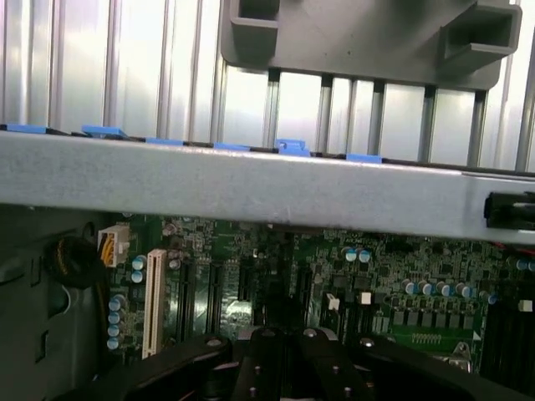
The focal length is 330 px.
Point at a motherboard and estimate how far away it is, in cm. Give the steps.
Position in the image: (232, 276)
Edge pixels: (111, 288), (515, 298)
Apparent span = √((515 - 111)² + (298 - 288)²) = 404 px
Actual span ≈ 28.8 cm
Distance from the camera = focal length × actual span / apparent span = 330 × 28.8 / 404 = 23.5 cm
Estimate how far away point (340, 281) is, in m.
0.23
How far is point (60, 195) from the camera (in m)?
0.08
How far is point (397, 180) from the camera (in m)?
0.08
